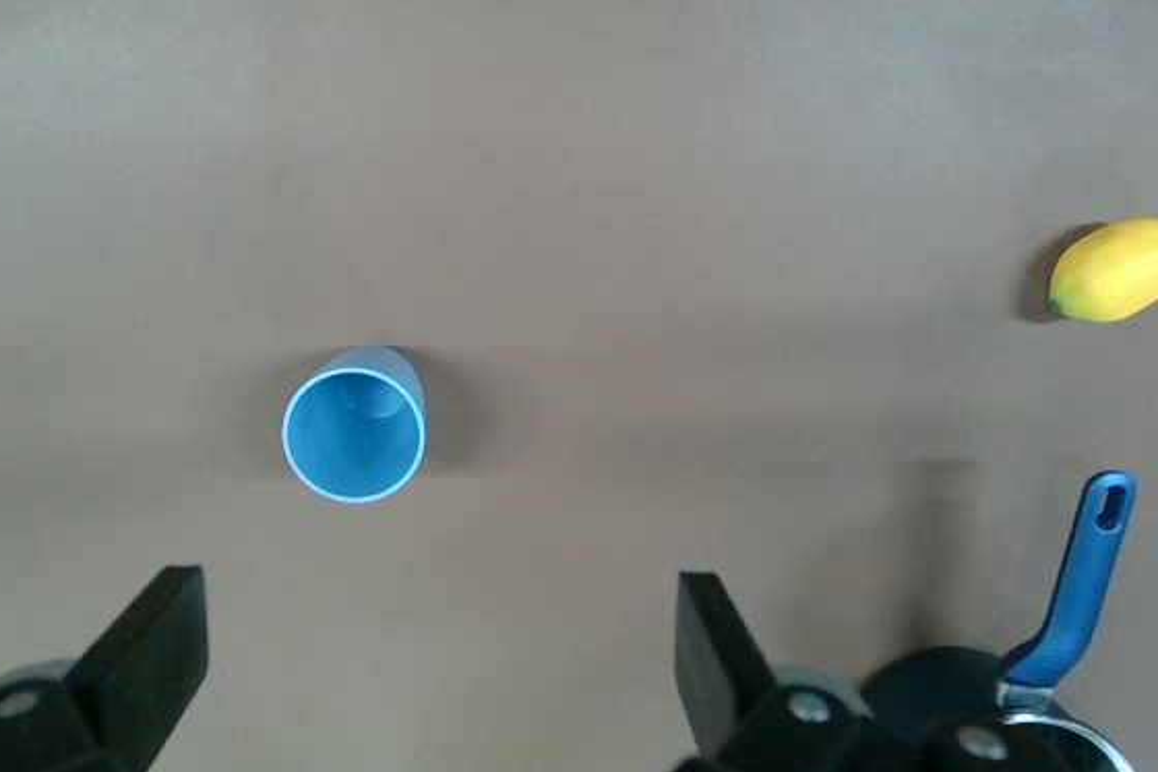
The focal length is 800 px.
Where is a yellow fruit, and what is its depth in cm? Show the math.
Position in the image: (1105, 276)
Edge pixels: (1103, 226), (1103, 321)
Size in pixels = 321 - 226 = 95 px
Physical size ≈ 6.3 cm
Depth = focal length · physical size / size in pixels = 800 · 6.3 / 95 = 53.1 cm
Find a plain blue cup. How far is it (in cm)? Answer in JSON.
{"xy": [356, 421], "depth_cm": 53.1}
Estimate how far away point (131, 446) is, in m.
0.554
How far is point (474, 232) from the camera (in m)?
0.532
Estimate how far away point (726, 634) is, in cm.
12.3
